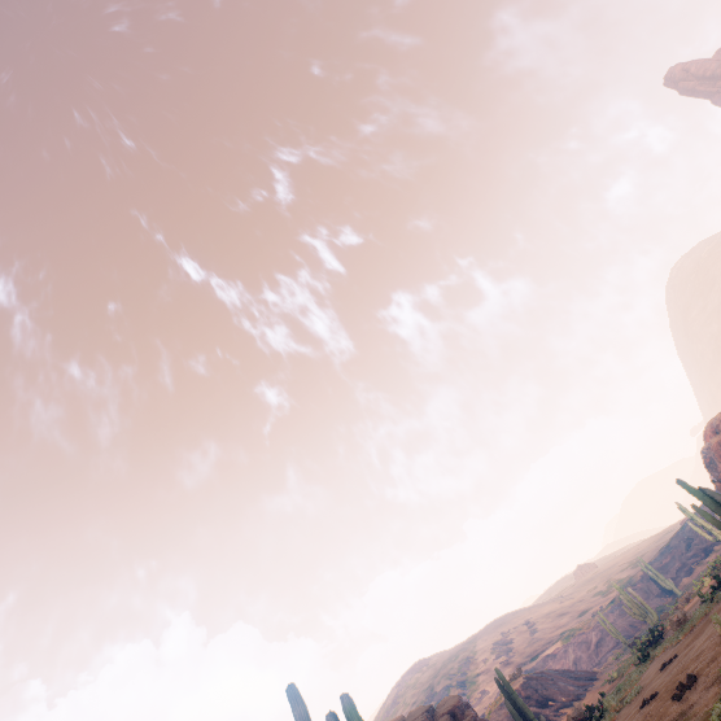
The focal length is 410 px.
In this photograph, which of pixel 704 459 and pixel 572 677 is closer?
pixel 704 459

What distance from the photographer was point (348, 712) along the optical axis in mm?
6629

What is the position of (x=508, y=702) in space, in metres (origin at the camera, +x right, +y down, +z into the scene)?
(6.85, 15.68, 18.93)

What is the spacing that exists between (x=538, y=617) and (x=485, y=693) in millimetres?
18300

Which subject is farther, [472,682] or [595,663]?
[472,682]

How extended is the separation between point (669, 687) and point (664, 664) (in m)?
3.71

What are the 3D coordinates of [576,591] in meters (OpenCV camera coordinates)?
(38.84, 41.53, 73.71)

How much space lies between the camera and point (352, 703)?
6714mm

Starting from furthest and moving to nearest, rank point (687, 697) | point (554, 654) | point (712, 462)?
point (554, 654), point (712, 462), point (687, 697)

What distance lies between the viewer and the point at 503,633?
67492mm

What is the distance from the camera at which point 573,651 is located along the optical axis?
1956 inches

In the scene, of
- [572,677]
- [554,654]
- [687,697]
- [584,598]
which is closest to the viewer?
[687,697]

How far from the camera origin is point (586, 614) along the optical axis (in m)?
57.4

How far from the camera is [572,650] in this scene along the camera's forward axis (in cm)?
4990

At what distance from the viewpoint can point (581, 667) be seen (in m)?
47.8

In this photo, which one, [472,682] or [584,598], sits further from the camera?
[584,598]

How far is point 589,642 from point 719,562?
30.6 meters

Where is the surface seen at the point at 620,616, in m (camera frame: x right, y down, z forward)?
(31.89, 31.36, 50.22)

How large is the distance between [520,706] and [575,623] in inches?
1932

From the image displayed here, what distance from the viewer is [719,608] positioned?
38.4 feet

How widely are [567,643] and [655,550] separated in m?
27.0

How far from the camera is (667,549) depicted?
5587 cm

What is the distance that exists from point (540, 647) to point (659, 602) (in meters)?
16.8
